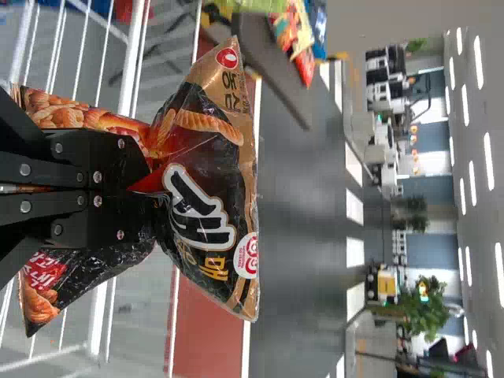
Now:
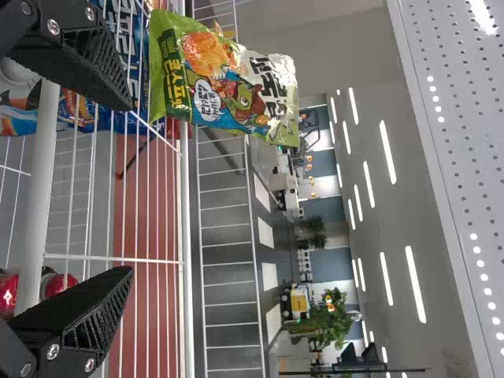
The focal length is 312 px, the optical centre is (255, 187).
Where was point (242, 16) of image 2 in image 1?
out of view
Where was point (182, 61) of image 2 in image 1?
out of view
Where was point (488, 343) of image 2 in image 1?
out of view
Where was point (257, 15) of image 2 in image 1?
out of view
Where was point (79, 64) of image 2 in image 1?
moved
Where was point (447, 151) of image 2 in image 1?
out of view
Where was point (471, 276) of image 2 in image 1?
out of view
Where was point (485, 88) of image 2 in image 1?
out of view
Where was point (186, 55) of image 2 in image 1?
out of view
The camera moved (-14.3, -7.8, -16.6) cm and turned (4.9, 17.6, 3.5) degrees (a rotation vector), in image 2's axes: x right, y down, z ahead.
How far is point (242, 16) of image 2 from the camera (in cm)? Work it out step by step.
Match in image 1: out of view, so can't triangulate
Depth ≈ 190.0 cm
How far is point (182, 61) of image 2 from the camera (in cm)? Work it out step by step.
Match in image 1: out of view, so can't triangulate
Depth ≈ 39.6 cm
